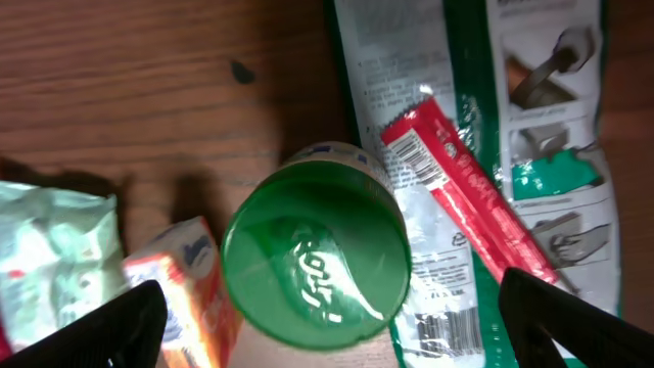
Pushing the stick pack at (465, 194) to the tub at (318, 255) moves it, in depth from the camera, closer
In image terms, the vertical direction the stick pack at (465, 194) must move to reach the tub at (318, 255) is down.
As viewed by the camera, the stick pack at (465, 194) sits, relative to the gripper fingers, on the right.
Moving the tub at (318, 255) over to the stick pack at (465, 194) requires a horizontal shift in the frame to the right.
